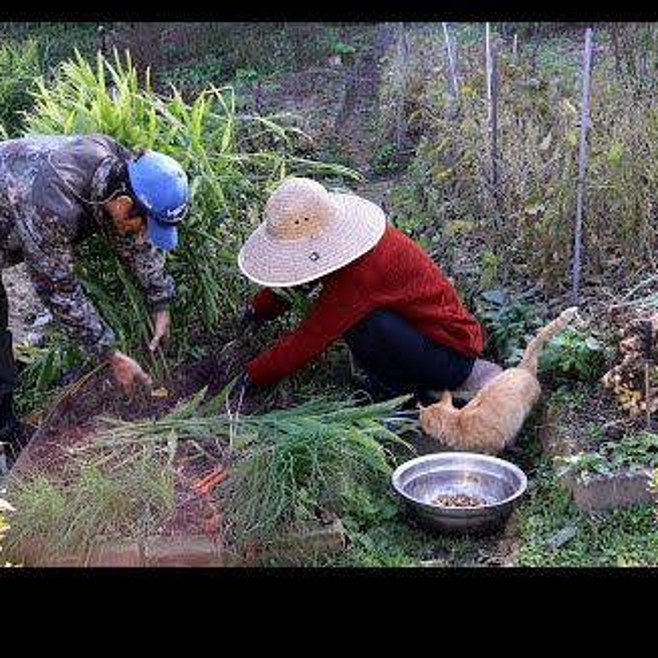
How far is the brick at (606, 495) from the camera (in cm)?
339.8
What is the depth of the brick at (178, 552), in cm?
325.8
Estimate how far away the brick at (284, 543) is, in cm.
328.5
